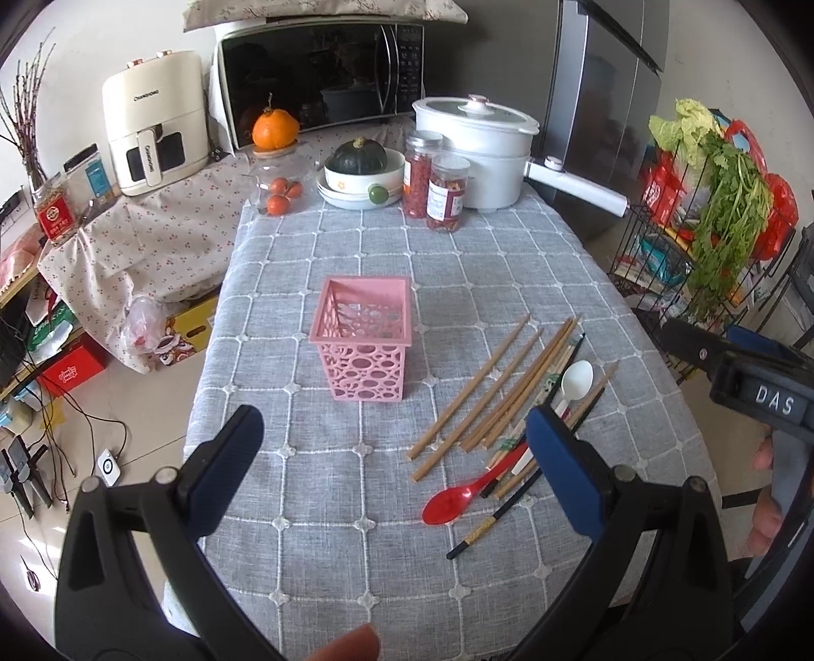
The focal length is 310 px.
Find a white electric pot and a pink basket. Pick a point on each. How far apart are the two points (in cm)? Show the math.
White electric pot: at (493, 136), depth ≈ 41.9 cm
Pink basket: at (360, 329), depth ≈ 31.8 cm
Difference in the image plane ≈ 35.8 cm
Depth difference = 41.9 − 31.8 = 10.1 cm
Distance = √(difference in the image plane² + depth difference²) = √(35.8² + 10.1²) = 37.2 cm
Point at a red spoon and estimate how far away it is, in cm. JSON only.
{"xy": [447, 503], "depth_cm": 23.0}
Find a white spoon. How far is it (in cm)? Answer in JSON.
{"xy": [578, 380], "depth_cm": 30.5}
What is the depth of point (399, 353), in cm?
24.6
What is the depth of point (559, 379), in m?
0.311
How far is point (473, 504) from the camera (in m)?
0.231
